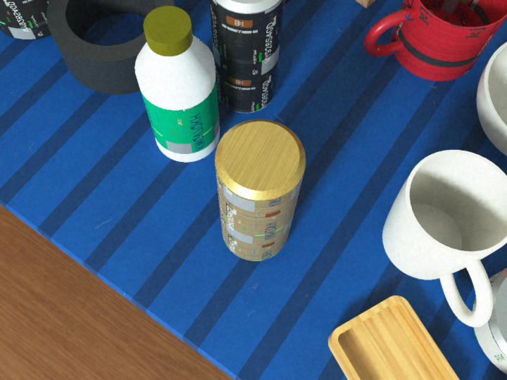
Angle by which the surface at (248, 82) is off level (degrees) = 90
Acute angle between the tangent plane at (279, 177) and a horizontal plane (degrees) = 0
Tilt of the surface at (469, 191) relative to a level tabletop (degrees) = 87
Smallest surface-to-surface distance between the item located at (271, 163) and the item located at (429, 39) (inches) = 6.1
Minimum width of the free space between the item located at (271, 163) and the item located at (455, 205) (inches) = 2.8
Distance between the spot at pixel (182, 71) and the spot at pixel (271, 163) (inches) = 3.8
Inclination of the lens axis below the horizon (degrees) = 67
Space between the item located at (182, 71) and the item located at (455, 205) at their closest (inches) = 5.9
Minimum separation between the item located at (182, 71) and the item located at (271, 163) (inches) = 2.0
